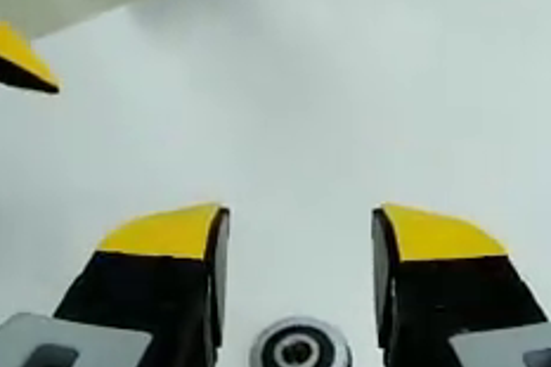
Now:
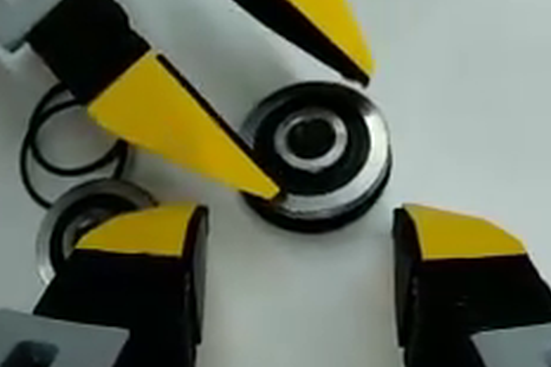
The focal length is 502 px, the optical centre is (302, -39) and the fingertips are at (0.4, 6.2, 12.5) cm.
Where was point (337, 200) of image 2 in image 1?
out of view
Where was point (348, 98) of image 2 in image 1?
[321, 326]
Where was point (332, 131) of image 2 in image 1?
[310, 348]
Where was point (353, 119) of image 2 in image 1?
[324, 340]
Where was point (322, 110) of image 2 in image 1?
[303, 335]
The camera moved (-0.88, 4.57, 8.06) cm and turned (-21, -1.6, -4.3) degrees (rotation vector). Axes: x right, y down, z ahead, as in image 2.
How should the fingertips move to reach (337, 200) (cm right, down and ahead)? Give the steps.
Same point in image 1: out of view, so can't triangulate
Estimated depth ≈ 11.8 cm
Right of the camera ≈ 0.9 cm
Down from the camera ≈ 6.1 cm
From the fingertips = (right, down, depth) - fingertips = (0.9, 6.1, 11.8) - (0.4, 6.2, 12.5) = (0.5, -0.1, -0.7) cm
Is that point where the fingertips would close? yes
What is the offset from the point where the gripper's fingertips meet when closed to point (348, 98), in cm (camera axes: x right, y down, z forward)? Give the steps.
Same point in image 1: (321, 326)
Lens distortion: too large to triangulate
Estimated depth ≈ 13.9 cm
Right of the camera = (x - centre x) · depth / focal length = (348 - 302) · 13.9 / 502 = 1.3 cm
Down from the camera = (y - centre y) · depth / focal length = (98 - (-39)) · 13.9 / 502 = 3.8 cm
From the fingertips = (right, down, depth) - fingertips = (1.3, 3.8, 13.9) - (0.4, 6.2, 12.5) = (0.9, -2.4, 1.4) cm
Is that point where the fingertips would close? no
